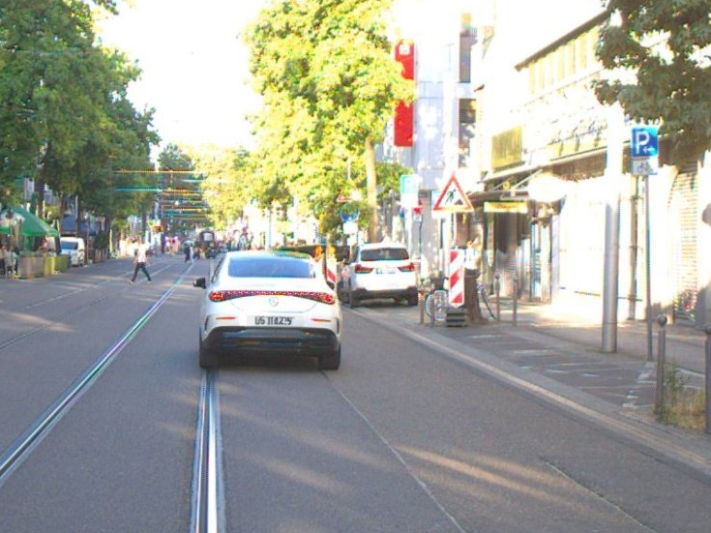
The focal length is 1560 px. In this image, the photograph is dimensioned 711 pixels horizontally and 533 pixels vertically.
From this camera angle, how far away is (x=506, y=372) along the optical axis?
2066 centimetres

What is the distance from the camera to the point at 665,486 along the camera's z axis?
10.7 metres

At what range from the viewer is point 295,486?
10.1 meters

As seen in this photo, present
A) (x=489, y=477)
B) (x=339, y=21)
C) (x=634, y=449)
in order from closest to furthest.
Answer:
(x=489, y=477) < (x=634, y=449) < (x=339, y=21)

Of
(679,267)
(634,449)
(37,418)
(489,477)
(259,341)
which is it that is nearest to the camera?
(489,477)

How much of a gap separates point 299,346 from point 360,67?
3099cm

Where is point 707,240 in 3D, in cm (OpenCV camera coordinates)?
(667, -48, 3021)

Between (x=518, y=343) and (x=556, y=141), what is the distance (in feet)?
50.6

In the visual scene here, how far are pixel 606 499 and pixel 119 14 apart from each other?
6306 cm

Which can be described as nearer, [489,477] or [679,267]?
[489,477]

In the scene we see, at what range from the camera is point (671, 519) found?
9.40 metres

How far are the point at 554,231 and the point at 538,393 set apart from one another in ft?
83.7

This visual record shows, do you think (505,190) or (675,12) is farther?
(505,190)

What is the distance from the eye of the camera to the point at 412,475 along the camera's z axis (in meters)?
10.7

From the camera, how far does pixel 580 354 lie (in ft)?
76.8

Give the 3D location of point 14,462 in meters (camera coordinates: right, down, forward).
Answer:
(-2.44, 1.34, 11.06)

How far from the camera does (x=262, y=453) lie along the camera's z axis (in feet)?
38.0

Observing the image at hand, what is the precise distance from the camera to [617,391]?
17951 mm

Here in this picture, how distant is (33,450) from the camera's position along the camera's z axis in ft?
38.1

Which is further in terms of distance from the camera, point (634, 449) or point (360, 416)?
point (360, 416)

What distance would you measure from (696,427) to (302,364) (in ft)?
24.0

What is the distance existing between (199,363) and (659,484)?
410 inches

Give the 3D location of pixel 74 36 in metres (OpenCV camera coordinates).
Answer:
(-12.42, -9.70, 68.22)
